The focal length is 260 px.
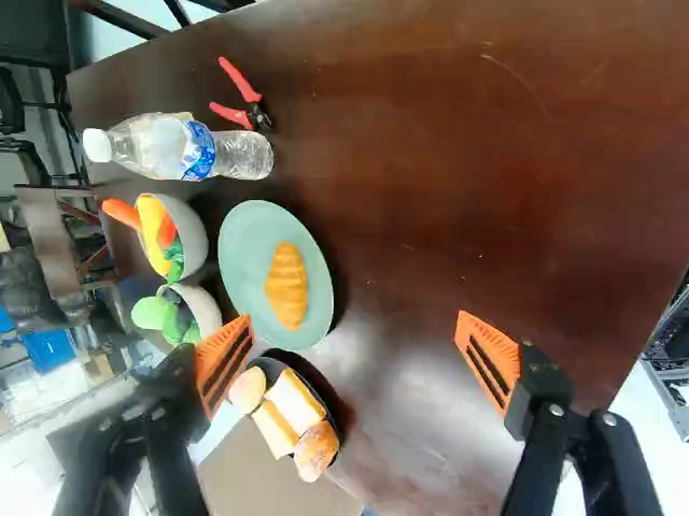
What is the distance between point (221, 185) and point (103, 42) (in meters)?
2.48

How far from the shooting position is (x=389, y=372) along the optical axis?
0.36m

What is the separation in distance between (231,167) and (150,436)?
0.29 metres

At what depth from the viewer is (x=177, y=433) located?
9.8 cm

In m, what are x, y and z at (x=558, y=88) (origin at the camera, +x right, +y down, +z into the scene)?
(0.156, -0.138, 0.194)

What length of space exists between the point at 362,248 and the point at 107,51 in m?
2.71

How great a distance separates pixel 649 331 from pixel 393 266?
231 millimetres

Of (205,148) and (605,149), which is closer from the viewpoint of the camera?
(605,149)

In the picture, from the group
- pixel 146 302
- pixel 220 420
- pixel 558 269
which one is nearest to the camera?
pixel 558 269

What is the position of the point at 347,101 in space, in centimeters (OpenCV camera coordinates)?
(-0.9, -18.3, 28.2)

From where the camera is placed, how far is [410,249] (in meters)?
0.29

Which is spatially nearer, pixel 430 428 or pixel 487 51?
pixel 487 51

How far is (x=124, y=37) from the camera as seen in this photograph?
5.188ft

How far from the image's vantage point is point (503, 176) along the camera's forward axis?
229 millimetres

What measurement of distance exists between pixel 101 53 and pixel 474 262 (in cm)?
291.5

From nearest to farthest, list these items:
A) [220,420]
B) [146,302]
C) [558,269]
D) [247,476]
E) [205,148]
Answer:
[558,269] < [205,148] < [146,302] < [247,476] < [220,420]

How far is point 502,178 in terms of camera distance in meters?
0.23

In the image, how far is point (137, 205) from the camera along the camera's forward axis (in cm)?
46.1

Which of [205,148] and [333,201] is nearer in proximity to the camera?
[205,148]

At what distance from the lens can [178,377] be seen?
0.11m

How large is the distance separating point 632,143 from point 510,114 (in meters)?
0.09

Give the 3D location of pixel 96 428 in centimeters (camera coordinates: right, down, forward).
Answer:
(-10.1, 6.3, 9.7)

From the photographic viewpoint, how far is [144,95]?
46.7 cm
